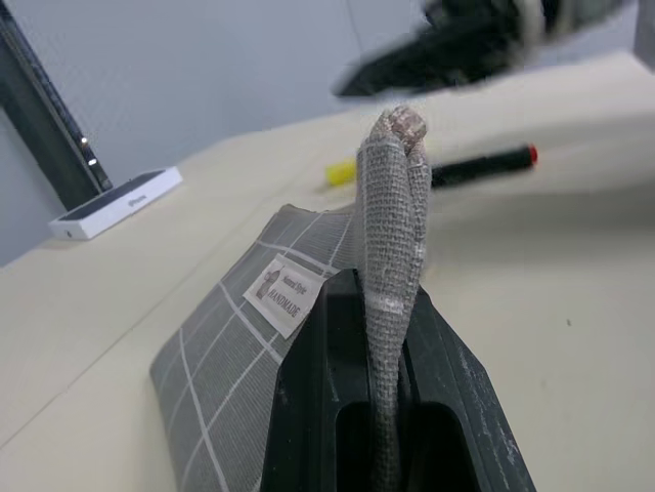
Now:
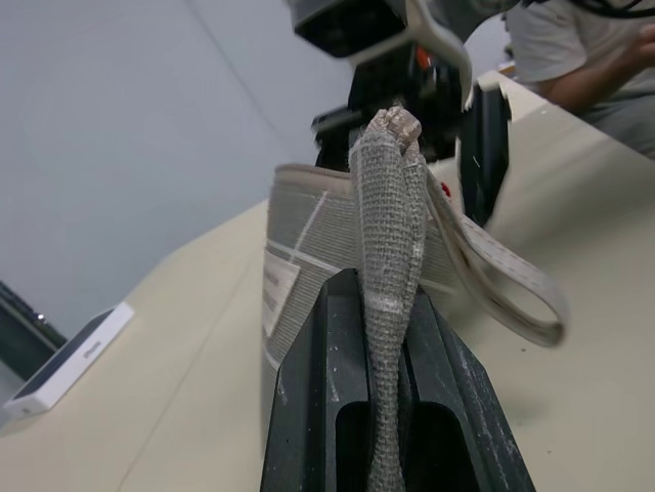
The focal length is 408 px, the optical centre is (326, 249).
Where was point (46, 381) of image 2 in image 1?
[91, 214]
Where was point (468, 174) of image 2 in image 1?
moved
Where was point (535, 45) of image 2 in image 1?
out of view
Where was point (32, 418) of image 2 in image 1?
[72, 242]
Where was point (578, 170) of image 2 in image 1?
out of view
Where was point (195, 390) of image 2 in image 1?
[226, 267]
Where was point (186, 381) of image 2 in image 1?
[219, 257]
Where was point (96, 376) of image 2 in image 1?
[136, 225]
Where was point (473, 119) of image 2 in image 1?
moved
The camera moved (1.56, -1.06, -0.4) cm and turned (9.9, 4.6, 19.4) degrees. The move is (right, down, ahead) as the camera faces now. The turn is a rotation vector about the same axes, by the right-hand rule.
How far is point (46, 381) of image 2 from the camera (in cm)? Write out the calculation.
Same point in image 1: (91, 214)
Lens distortion: small
Without the rotation = (91, 214) rotated by (-9.9, -4.6, -19.4) degrees = (55, 375)
Disparity in x = 55 - 46 = 9 px, too small to triangulate
Estimated depth ≈ 50.7 cm
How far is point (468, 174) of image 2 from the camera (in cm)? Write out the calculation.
Same point in image 1: it moved, so can't triangulate
Estimated depth ≈ 17.9 cm
